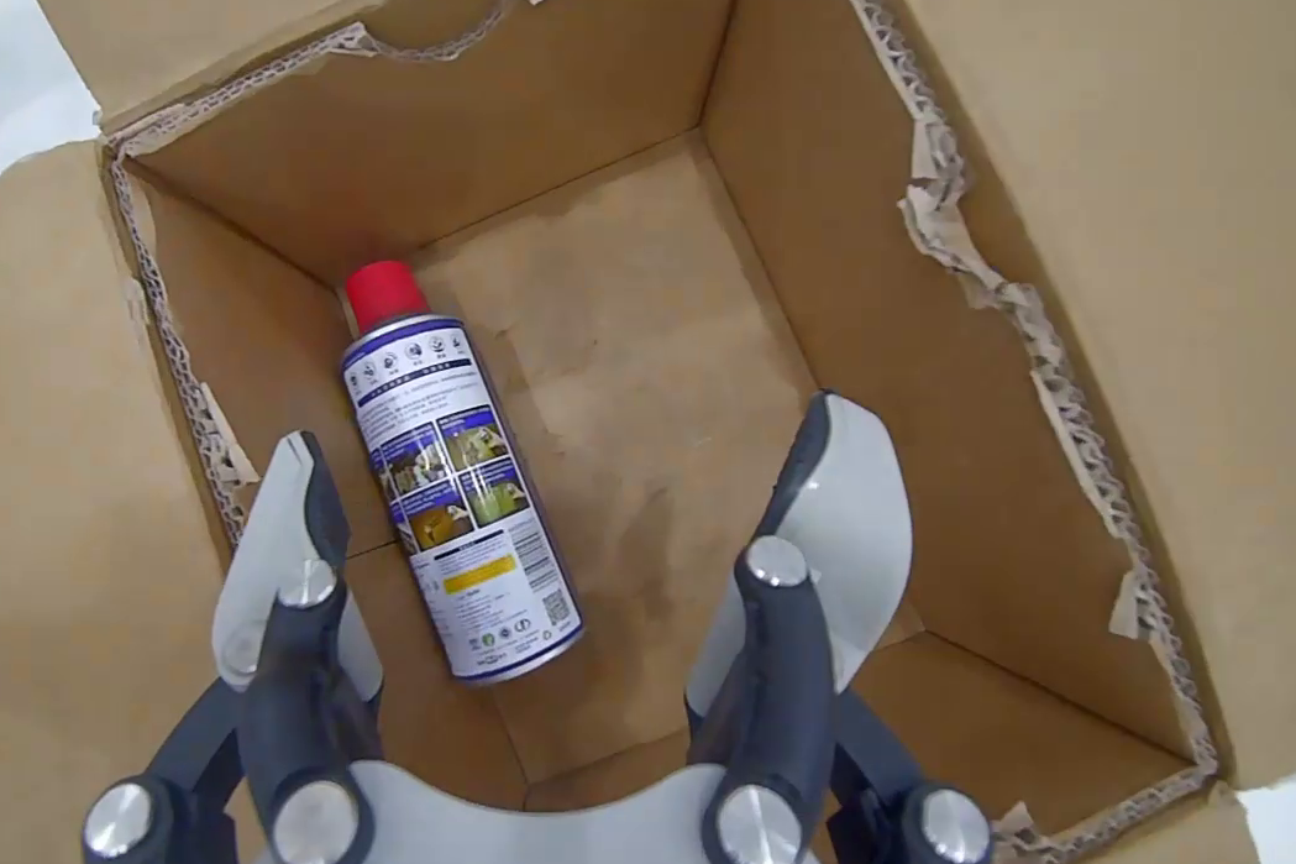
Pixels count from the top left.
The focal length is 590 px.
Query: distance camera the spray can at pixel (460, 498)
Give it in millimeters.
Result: 247 mm
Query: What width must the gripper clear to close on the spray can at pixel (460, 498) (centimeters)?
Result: 6.0 cm
